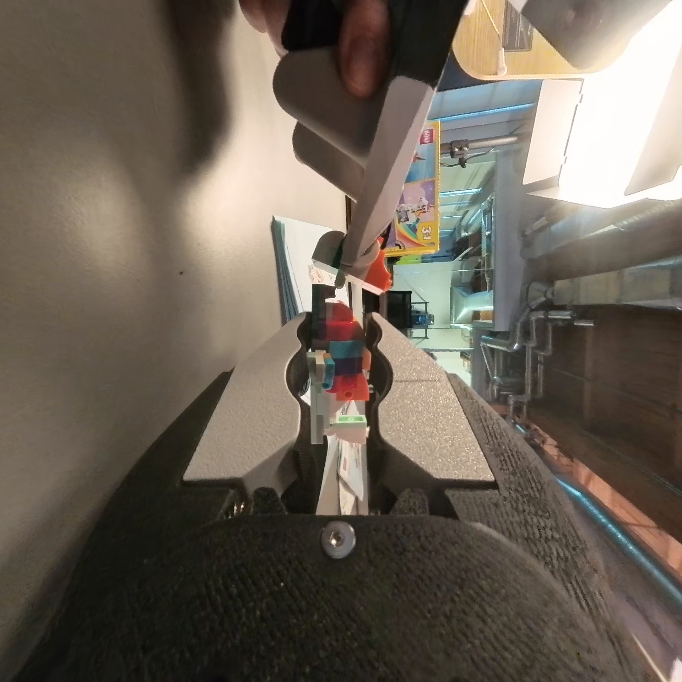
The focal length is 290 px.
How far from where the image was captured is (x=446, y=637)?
0.04 m

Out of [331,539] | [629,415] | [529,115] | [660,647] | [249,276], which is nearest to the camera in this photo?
[331,539]

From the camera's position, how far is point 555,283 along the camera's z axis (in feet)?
12.19

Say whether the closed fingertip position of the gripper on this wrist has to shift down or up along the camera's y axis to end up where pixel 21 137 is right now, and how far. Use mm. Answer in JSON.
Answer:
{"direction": "up", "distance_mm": 29}

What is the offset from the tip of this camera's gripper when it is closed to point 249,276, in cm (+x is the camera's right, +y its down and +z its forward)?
(-4.7, -2.0, -0.4)

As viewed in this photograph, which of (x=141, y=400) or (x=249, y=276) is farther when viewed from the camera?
(x=249, y=276)

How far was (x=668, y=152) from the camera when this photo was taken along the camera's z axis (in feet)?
1.25

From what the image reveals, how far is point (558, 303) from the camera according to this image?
3.65 m

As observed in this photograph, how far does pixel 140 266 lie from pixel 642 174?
0.60 metres

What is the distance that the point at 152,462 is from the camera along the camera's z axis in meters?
0.07

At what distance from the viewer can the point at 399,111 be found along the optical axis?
99 millimetres

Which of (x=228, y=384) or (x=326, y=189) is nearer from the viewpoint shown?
(x=228, y=384)

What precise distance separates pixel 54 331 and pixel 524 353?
579.2cm

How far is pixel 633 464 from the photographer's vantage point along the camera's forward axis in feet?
9.27

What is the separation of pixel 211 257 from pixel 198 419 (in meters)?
0.07

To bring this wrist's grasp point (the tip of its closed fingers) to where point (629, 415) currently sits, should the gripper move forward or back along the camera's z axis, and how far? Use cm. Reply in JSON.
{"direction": "forward", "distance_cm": 287.4}

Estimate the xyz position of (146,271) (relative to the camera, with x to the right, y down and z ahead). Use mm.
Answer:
(-60, -21, 88)

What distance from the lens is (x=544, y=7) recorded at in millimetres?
136

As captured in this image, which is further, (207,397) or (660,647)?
(660,647)

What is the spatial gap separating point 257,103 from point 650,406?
405.2 cm

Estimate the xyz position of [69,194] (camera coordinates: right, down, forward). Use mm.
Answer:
(-65, -35, 68)

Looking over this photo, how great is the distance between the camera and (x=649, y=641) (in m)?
2.07

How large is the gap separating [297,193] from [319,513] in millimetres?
283

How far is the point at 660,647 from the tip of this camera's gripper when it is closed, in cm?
359.1

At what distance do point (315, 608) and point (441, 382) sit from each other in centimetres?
6.6

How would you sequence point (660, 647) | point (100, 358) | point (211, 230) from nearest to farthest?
point (100, 358) < point (211, 230) < point (660, 647)

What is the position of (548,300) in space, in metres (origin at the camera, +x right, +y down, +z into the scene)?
(2.971, -0.577, 4.095)
